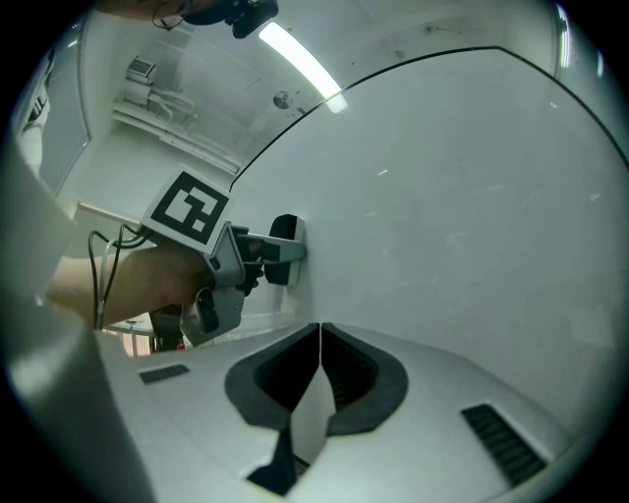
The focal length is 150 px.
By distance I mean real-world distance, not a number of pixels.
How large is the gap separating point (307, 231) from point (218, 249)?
0.14m

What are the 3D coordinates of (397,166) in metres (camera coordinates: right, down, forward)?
(0.106, -0.110, 0.166)

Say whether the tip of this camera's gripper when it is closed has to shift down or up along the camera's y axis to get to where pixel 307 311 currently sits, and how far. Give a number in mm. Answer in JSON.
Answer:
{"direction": "down", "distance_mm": 35}

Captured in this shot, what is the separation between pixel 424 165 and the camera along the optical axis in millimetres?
144

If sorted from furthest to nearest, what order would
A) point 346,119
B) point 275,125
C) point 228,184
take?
point 228,184 → point 275,125 → point 346,119

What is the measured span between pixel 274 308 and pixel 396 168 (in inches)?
11.32

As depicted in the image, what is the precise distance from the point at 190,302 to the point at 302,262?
0.522ft

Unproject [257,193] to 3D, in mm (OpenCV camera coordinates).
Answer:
(-179, -174, 420)

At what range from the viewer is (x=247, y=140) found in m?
2.11

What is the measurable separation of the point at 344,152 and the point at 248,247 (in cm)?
22.3

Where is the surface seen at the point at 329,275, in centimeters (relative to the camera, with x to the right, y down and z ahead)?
(1.7, 3.4, 19.4)

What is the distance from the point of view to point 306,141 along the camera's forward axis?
0.33 m

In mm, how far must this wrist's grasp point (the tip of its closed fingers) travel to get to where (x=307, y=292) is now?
104

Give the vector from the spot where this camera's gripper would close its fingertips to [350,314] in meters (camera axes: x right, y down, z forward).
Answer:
(0.046, 0.023, 0.056)

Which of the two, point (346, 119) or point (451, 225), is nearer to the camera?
point (451, 225)

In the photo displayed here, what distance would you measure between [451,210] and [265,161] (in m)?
0.54

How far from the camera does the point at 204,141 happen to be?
1.49 meters

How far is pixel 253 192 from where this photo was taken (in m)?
0.45

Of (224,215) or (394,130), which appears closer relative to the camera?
(224,215)

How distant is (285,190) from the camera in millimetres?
320

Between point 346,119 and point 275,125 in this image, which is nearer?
point 346,119

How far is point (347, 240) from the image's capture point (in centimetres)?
19.0

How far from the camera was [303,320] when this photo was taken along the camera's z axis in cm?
20.1

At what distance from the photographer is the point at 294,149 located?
0.35 meters

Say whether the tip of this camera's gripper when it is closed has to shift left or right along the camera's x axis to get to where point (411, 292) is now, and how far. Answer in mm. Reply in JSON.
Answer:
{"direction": "right", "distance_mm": 100}

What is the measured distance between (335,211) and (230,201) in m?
0.14

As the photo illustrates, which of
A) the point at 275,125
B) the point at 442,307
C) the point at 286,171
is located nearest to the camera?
the point at 442,307
